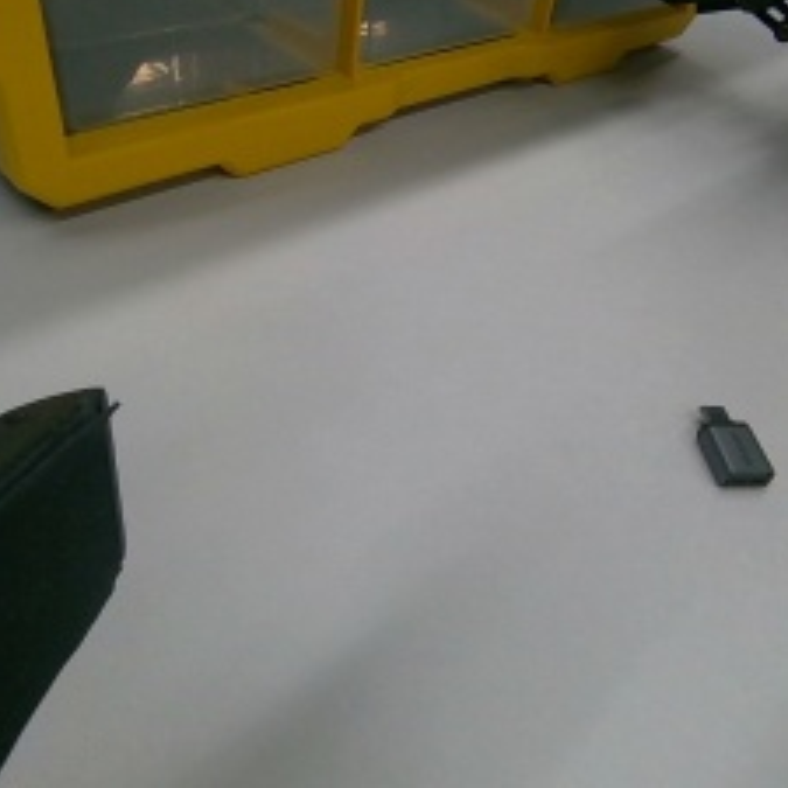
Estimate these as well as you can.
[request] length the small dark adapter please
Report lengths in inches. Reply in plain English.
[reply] It comes to about 1.0 inches.
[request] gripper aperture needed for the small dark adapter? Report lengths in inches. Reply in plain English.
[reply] Close to 0.6 inches.
